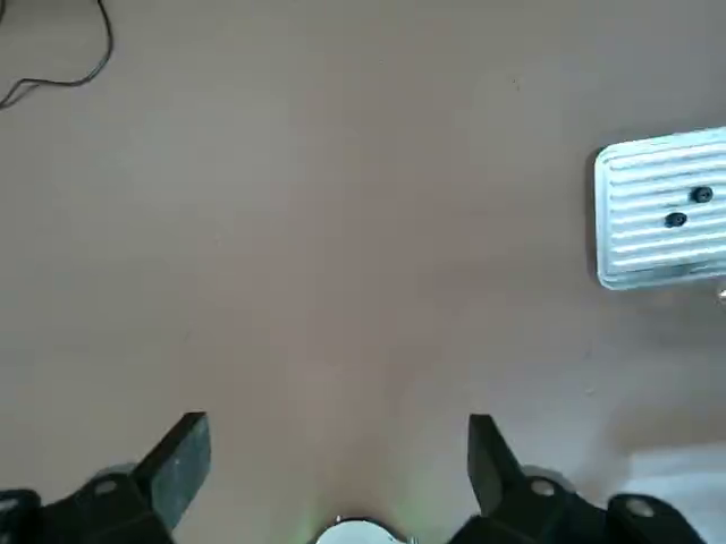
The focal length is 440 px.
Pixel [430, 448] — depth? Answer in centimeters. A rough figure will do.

69 cm

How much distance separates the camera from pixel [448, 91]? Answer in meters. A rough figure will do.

0.57 m

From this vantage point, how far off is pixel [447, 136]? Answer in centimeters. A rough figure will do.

58 cm

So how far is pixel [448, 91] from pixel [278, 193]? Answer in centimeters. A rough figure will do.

26 cm

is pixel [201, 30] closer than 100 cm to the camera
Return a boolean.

True

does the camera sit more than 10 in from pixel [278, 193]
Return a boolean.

True

